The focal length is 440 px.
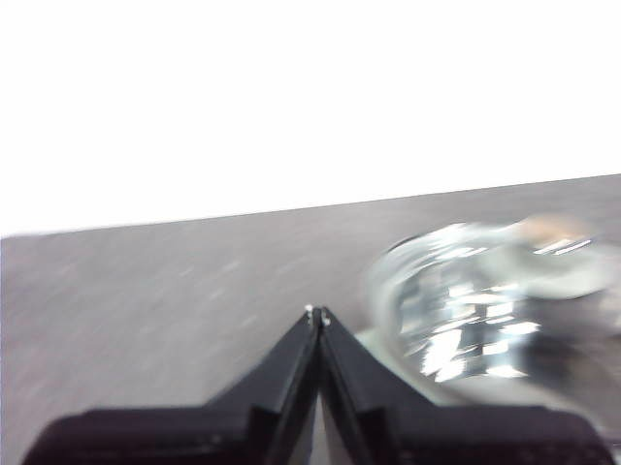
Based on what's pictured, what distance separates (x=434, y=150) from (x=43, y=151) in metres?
0.680

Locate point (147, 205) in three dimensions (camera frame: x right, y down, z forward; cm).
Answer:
(-30.6, -4.9, 79.2)

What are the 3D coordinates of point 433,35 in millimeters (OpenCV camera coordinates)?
(195, -335, 747)

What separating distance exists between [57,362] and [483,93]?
77.7 cm

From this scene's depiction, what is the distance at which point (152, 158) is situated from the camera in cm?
75.8

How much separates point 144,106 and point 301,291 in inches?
16.14

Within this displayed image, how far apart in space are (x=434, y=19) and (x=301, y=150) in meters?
0.310

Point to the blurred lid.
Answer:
(466,301)

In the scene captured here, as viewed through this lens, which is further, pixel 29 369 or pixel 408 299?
pixel 29 369

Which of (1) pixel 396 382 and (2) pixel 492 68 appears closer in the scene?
(1) pixel 396 382

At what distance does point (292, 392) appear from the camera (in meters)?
0.084

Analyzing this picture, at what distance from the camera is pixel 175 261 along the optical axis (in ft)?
2.196

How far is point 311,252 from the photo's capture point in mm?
670

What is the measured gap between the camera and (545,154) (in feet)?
2.879

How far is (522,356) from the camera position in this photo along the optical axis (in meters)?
0.351

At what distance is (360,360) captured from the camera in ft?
0.314

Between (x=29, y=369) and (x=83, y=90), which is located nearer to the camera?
(x=29, y=369)

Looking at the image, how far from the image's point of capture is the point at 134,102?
0.716m
